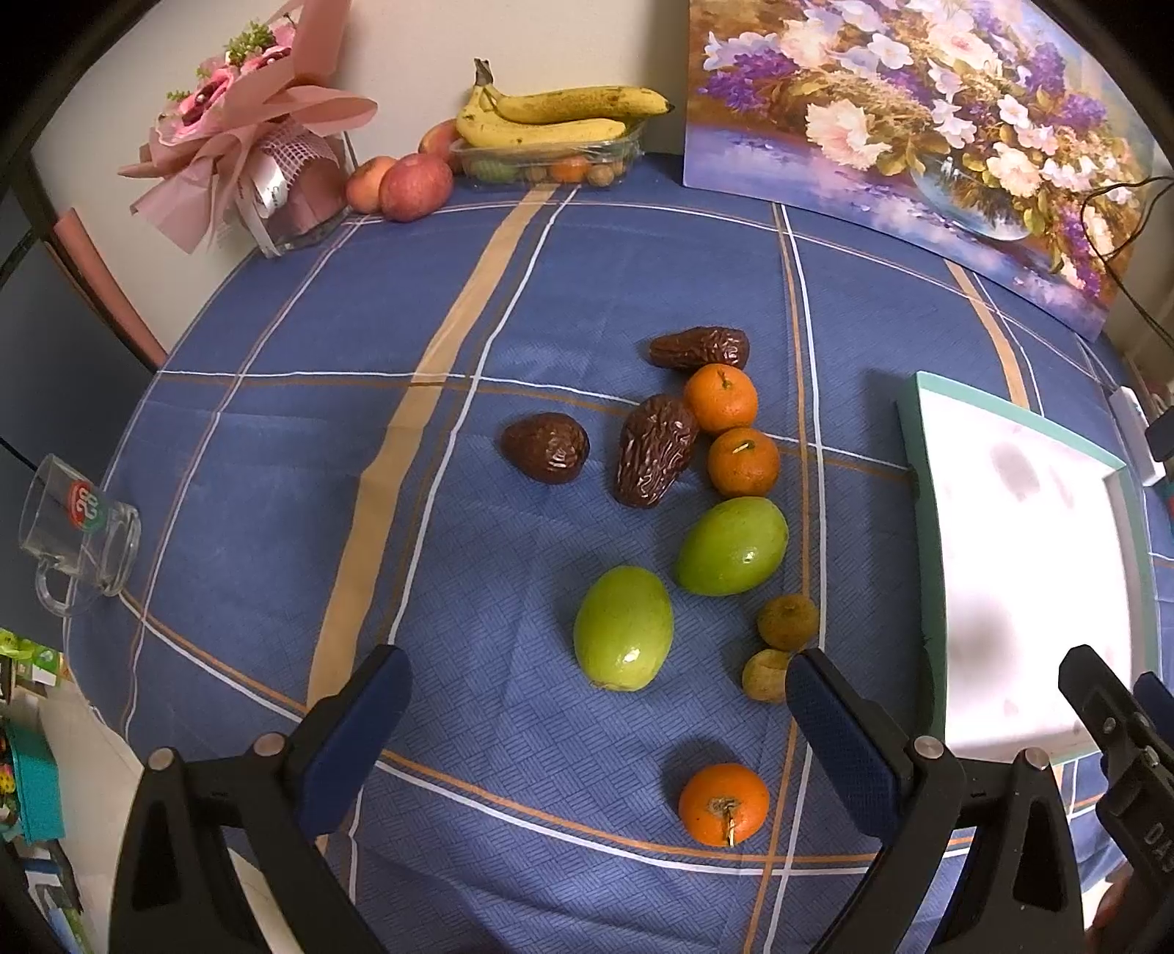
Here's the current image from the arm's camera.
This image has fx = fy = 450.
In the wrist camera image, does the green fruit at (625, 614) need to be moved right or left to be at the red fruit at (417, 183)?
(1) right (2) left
2
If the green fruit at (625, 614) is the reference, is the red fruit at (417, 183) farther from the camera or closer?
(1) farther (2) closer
1
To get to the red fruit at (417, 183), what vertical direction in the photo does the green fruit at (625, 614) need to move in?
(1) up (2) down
1
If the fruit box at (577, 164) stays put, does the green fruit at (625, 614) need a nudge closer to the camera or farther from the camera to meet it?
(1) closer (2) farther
2
